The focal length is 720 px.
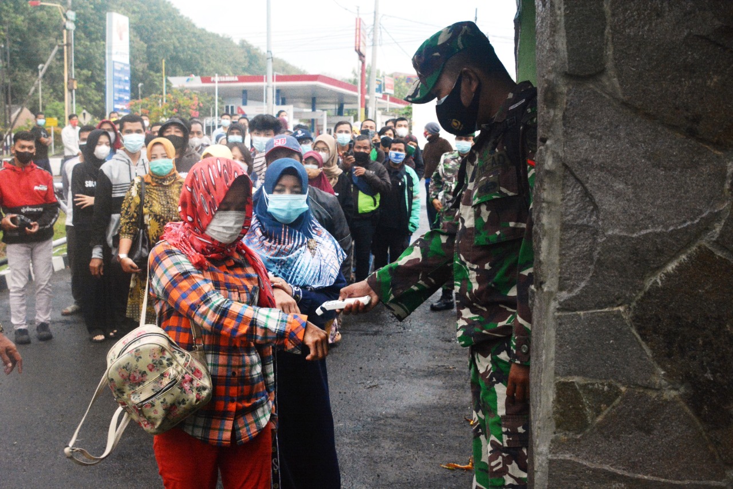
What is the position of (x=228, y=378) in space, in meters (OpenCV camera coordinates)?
(-0.52, 0.50, 2.68)

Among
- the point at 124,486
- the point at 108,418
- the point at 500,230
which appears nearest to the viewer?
the point at 500,230

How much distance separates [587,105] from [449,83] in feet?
3.34

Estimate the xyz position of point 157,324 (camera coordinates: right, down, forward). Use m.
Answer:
(-0.82, 0.31, 2.80)

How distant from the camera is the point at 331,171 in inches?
314

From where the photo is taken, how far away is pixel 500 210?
7.76ft

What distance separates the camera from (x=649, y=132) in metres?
1.67

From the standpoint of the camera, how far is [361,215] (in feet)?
27.3

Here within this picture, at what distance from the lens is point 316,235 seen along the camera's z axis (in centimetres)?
391

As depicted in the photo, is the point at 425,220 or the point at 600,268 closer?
the point at 600,268

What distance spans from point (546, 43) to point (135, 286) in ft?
14.3

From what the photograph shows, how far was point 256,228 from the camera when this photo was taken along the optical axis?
3781 mm

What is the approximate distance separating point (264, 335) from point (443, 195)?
5990mm

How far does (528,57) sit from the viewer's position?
325cm

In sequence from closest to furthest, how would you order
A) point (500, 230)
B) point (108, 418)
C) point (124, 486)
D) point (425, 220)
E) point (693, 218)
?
point (693, 218), point (500, 230), point (124, 486), point (108, 418), point (425, 220)

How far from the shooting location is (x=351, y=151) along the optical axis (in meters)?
9.38

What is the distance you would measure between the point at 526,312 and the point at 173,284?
1.25m

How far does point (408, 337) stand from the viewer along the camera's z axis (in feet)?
23.8

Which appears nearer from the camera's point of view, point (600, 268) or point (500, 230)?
point (600, 268)

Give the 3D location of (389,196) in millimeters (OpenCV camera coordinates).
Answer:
(272, -571, 8633)

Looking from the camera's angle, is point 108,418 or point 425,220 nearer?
point 108,418

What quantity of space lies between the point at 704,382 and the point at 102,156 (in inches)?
267

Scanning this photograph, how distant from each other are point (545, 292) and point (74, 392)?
472cm
